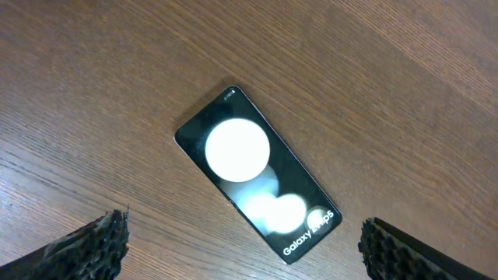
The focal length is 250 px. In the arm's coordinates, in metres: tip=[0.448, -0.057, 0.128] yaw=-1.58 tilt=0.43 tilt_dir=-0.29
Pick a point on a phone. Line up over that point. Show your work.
Phone: at (230, 142)
Spot straight below the gripper: (229, 171)
Offset right in the image ≈ 0.001 m
Offset up in the image ≈ 0.026 m
Image right, in the arm's axes = (cos(yaw), sin(yaw)) = (cos(-1.58), sin(-1.58)) = (-0.009, -1.000)
Image up, in the arm's axes = (-sin(yaw), cos(yaw)) = (1.000, -0.009)
Move = offset right × image right + offset up × image up = 0.001 × (-0.009, -1.000) + 0.026 × (1.000, -0.009) = (0.026, -0.001) m
New position = tip + move = (0.448, -0.057) + (0.026, -0.001) = (0.474, -0.058) m
Length of the move = √(0.026² + (-0.001)²) = 0.026 m
Lined up already (within 0.02 m)? 0.026 ≥ 0.02, so no
